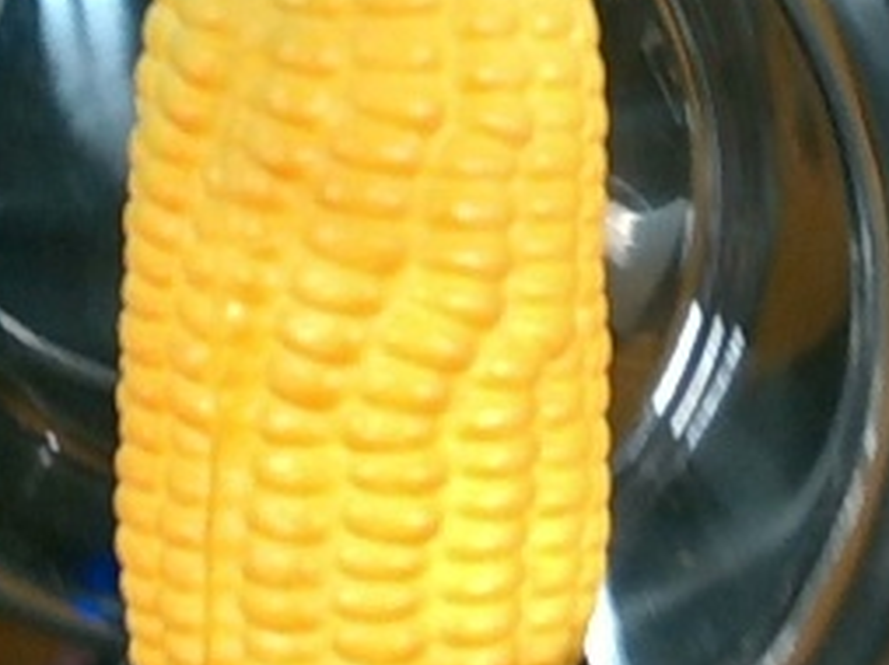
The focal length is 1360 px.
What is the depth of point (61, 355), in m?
0.30
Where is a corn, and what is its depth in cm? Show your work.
Location: (362, 281)
Endpoints: (124, 246), (603, 246)
Size in the image = 603 - 124 = 479 px
Physical size ≈ 4.2 cm
Depth = focal length * physical size / size in the image = 1360 * 4.2 / 479 = 11.9 cm
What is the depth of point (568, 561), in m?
0.12
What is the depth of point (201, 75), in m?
0.11
